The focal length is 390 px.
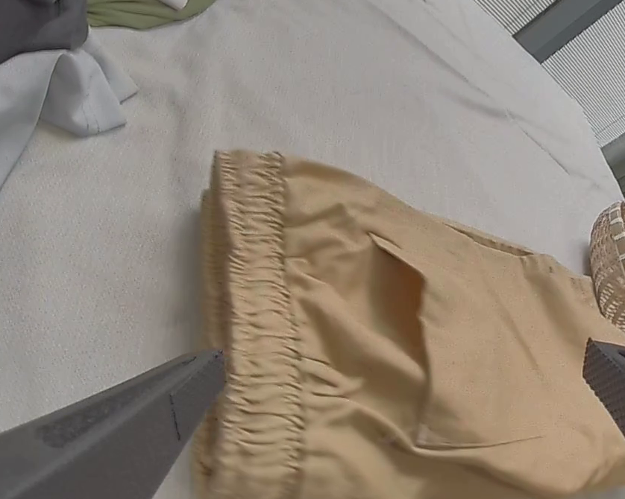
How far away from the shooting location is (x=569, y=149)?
29.27 inches

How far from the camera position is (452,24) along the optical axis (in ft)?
2.056

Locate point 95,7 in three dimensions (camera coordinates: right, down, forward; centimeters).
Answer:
(-14.5, -14.2, 20.1)

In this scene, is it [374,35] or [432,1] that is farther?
[432,1]

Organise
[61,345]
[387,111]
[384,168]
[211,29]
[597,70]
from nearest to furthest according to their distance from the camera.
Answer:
1. [61,345]
2. [211,29]
3. [384,168]
4. [387,111]
5. [597,70]

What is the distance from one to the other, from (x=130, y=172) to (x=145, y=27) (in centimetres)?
11.3

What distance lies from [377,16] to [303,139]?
0.274 meters

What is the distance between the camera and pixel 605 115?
4.188 ft

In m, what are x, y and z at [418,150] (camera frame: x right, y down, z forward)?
(0.102, -0.095, 0.356)

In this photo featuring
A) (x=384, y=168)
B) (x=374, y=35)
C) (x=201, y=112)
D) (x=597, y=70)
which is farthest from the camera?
(x=597, y=70)

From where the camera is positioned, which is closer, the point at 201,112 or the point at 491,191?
the point at 201,112

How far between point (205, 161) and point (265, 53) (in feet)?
0.409

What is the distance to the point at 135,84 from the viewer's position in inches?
8.36

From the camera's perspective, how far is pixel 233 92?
25.4 centimetres

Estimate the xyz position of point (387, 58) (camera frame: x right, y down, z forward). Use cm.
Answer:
(8.0, -21.5, 39.4)

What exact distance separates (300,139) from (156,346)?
0.169 metres

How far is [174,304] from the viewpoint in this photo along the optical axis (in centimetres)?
18.8

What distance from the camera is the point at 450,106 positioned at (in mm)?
436

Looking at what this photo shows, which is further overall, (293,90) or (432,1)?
(432,1)

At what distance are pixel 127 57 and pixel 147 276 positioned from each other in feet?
0.448

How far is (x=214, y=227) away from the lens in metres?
0.174

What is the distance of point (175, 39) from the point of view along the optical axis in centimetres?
24.2

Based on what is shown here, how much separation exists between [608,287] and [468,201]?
26.5 cm
